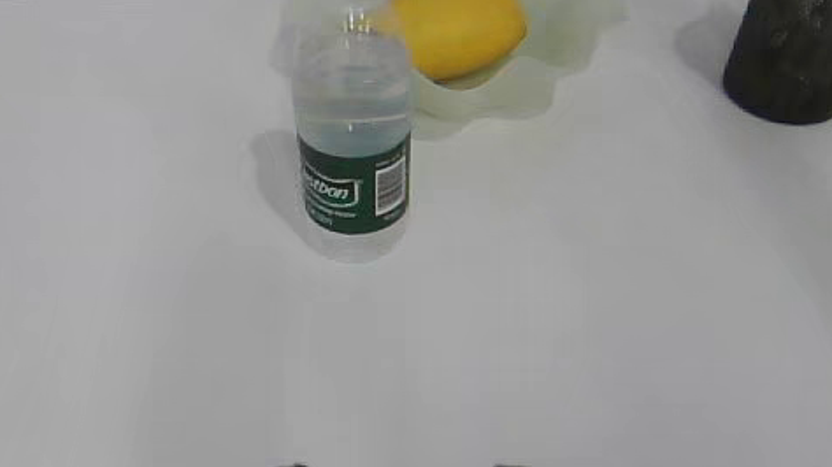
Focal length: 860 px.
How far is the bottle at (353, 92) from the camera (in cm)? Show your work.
Physical span: about 5.4 cm
Opposite edges: (293, 91), (409, 94)
Span in the image = sqrt((409 - 293)^2 + (94 - 91)^2) = 116 px
Distance from the camera = focal length * physical span / span in the image = 860 * 5.4 / 116 = 40.0 cm
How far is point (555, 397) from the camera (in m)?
0.412
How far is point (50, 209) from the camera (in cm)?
49.6
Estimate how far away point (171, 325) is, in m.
0.440
